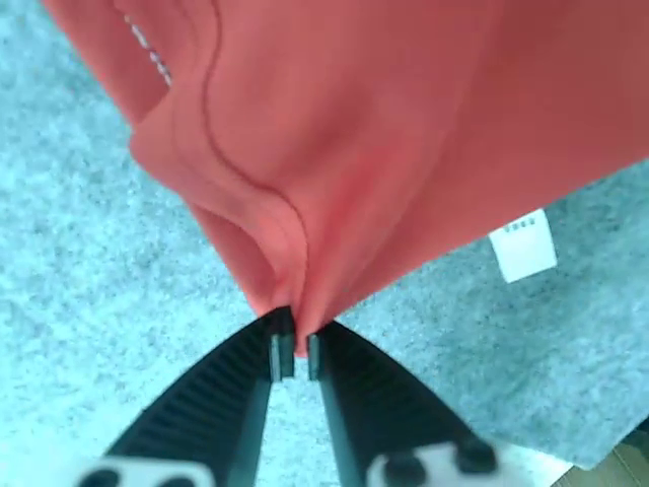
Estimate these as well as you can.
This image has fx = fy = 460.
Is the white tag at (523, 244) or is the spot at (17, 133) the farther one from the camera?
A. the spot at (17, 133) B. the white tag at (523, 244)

B.

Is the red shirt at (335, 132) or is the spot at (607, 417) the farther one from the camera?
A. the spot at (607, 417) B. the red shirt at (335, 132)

A.

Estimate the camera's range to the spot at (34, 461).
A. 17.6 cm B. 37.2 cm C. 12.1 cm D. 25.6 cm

A.

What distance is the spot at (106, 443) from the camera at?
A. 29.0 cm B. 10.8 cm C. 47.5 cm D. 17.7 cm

D.

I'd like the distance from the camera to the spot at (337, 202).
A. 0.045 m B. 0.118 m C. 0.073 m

B.

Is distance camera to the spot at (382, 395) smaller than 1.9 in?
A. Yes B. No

B.

